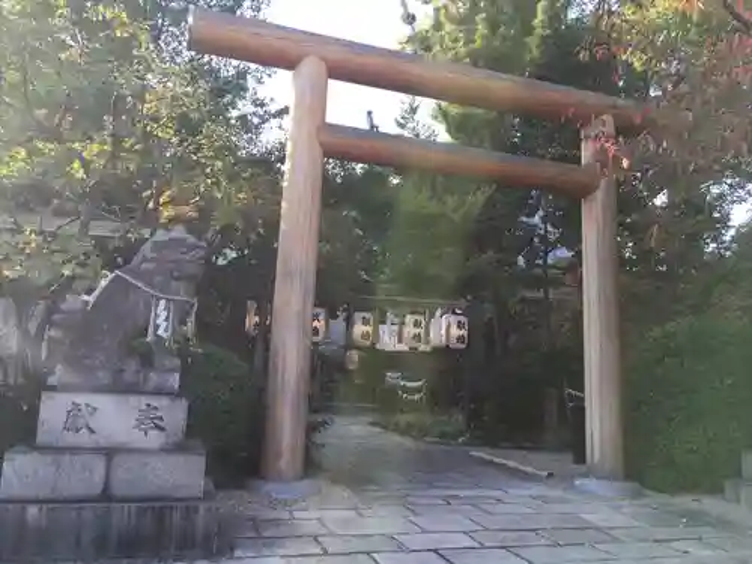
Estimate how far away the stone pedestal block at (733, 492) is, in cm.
654.7
